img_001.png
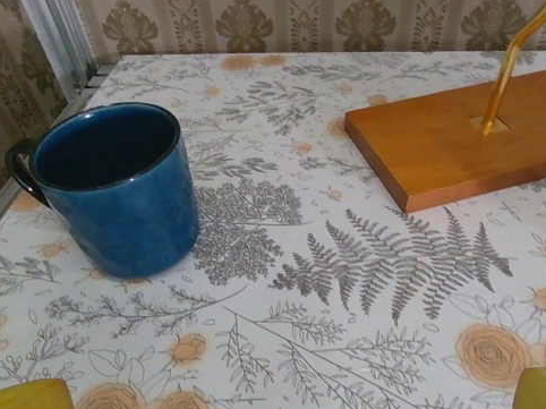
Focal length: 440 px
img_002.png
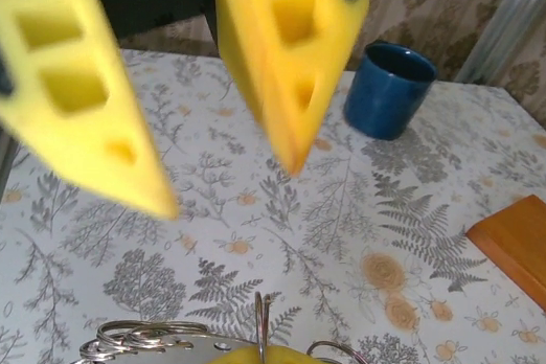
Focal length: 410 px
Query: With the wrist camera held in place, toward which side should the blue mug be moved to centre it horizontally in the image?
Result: Left
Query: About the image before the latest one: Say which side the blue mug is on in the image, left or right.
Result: Left
